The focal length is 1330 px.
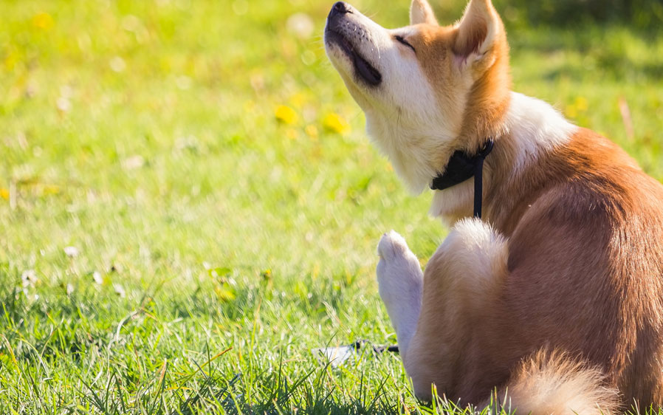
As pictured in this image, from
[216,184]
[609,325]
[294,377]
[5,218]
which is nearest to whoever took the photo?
[609,325]

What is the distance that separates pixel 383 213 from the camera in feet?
28.5

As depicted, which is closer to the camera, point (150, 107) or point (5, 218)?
point (5, 218)

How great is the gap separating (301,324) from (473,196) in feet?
2.89

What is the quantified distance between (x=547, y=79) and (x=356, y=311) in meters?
8.37

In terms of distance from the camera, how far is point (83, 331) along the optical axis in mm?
4961

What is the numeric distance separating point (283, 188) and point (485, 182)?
13.6 ft

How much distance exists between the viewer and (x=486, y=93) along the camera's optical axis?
17.9ft

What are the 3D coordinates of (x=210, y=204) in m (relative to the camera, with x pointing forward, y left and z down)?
(8.72, 0.79, -0.02)

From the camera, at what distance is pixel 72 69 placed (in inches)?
521

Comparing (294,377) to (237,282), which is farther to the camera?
(237,282)

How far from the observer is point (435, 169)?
5.61 metres

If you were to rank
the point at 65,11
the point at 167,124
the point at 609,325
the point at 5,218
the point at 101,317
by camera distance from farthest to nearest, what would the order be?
the point at 65,11, the point at 167,124, the point at 5,218, the point at 101,317, the point at 609,325

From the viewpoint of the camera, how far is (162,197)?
29.0ft

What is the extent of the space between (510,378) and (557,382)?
187 millimetres

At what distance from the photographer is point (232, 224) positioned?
815 centimetres

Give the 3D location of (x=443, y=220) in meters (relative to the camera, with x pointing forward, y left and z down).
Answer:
(5.62, -0.47, 0.05)

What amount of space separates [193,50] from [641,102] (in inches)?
203

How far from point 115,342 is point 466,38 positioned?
1.94 meters

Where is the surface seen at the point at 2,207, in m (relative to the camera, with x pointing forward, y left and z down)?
(7.98, 1.97, 0.00)

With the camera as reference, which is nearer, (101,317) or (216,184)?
(101,317)

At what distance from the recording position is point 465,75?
549cm

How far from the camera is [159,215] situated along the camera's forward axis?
823cm
